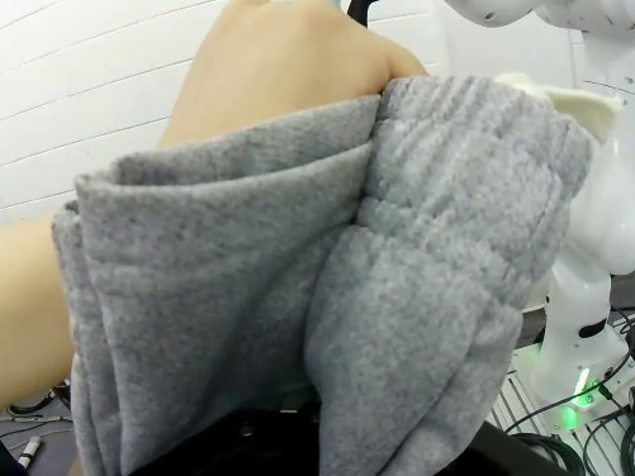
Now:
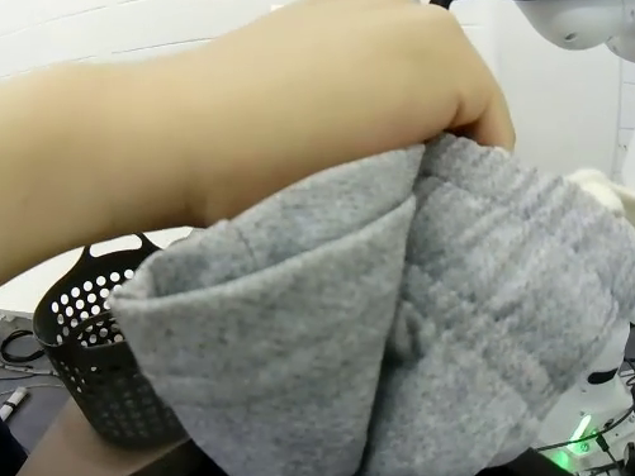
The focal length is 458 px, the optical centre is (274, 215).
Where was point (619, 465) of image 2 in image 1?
[625, 410]
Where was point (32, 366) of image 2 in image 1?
[41, 415]
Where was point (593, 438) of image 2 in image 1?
[596, 389]
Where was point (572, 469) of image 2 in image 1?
[580, 422]
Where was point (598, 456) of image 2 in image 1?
[604, 405]
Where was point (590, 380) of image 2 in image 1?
[581, 334]
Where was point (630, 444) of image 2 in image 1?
[633, 389]
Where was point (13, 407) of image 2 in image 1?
[30, 457]
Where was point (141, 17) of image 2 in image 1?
[93, 55]
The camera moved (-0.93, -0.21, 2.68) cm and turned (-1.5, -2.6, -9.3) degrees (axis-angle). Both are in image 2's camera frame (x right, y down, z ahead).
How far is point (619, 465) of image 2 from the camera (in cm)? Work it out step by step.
Match in image 1: (625, 410)
Lens distortion: too large to triangulate
Estimated depth: about 52.7 cm
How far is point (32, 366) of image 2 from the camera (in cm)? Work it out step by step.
Match in image 1: (41, 415)
Lens distortion: too large to triangulate
Estimated depth: about 184.8 cm
